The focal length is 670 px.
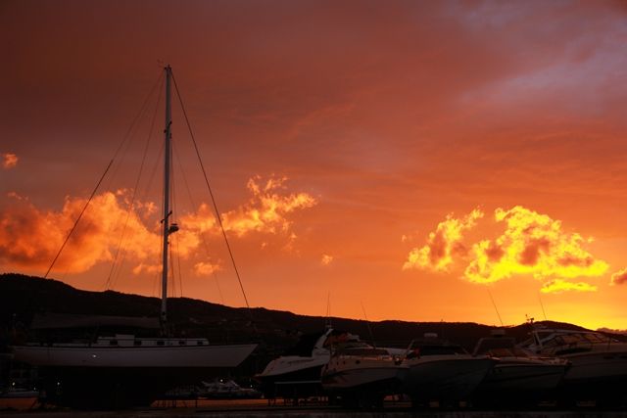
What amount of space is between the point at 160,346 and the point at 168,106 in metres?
16.4

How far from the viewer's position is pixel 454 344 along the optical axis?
2667cm

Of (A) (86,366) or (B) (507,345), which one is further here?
(A) (86,366)

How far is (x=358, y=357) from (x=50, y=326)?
18627 millimetres

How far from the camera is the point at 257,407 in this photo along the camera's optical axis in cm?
2847

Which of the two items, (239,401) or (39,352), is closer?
(39,352)

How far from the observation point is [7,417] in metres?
23.7

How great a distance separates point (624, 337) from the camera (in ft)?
127

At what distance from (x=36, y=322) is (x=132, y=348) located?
5680 mm

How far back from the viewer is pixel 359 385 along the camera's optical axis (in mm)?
25406

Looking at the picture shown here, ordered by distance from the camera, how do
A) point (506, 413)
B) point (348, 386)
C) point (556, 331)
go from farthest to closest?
point (556, 331)
point (348, 386)
point (506, 413)

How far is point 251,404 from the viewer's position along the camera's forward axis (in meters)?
35.1

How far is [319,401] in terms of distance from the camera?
3691 centimetres

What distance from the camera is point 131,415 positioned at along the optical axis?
909 inches

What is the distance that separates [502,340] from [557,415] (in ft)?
27.9

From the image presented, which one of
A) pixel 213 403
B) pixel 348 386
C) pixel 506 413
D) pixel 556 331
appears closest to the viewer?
pixel 506 413

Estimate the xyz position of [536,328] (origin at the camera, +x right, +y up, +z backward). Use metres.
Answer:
(11.11, -5.96, -33.22)

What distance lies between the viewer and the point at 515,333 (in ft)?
132

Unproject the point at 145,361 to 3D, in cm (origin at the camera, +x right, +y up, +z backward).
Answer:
(-891, -811, -3534)

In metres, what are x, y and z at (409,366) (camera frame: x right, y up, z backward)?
(3.56, -5.87, -24.81)

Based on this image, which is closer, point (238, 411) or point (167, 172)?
point (238, 411)

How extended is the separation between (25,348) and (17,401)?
37837 millimetres

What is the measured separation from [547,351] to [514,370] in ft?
15.1
